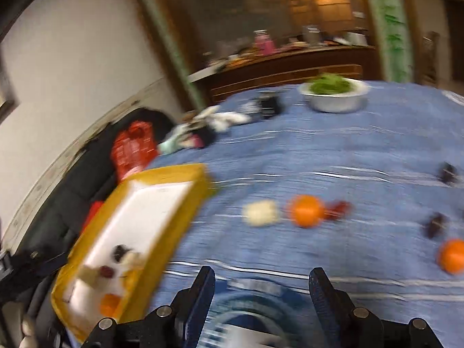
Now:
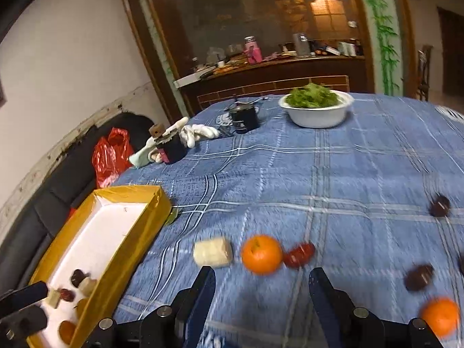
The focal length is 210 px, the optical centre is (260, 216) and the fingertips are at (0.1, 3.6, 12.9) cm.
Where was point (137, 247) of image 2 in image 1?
[182, 220]
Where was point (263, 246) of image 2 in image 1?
[306, 206]
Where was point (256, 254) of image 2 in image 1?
[300, 213]
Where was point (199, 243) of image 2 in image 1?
[247, 209]
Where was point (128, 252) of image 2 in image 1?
[172, 225]
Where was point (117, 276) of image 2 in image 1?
[163, 247]
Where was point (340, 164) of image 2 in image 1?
[362, 142]
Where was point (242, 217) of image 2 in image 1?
[283, 185]
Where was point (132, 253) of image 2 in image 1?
[176, 225]
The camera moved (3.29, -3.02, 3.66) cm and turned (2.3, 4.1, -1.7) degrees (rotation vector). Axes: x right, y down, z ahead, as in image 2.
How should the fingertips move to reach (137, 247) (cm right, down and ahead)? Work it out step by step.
Match in image 1: (182, 220)
Lens distortion: too large to triangulate
Depth by eye: about 22.7 cm
Right of the camera: about -15.4 cm
Down from the camera: about 3.9 cm
From the fingertips = (right, down, depth) - fingertips = (-15.4, 3.9, 22.7) - (0.1, 3.6, 12.9) = (-15.5, 0.3, 9.8) cm
Between the fingers? no
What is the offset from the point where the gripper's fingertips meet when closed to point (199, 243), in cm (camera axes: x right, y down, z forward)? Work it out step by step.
Match in image 1: (247, 209)
Lens distortion: too large to triangulate
Depth by eye: about 20.0 cm
Right of the camera: about -6.1 cm
Down from the camera: about 2.7 cm
From the fingertips = (right, down, depth) - fingertips = (-6.1, 2.7, 20.0) - (0.1, 3.6, 12.9) = (-6.2, -0.9, 7.1) cm
Between the fingers? no
